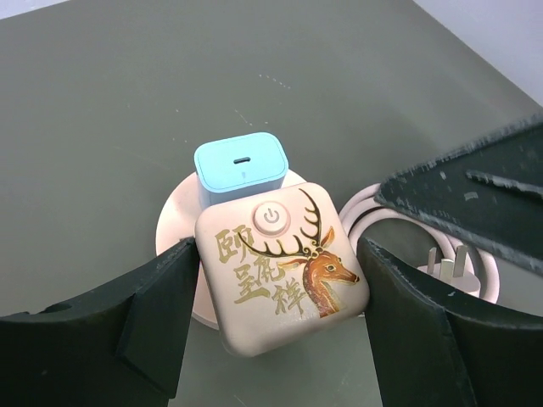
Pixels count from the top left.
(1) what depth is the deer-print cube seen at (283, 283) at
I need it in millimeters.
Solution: 112 mm
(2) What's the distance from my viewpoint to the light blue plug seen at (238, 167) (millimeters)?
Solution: 148 mm
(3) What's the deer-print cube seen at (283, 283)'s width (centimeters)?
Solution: 5.2 cm
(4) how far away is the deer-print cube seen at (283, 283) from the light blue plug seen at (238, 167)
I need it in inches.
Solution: 2.3 in
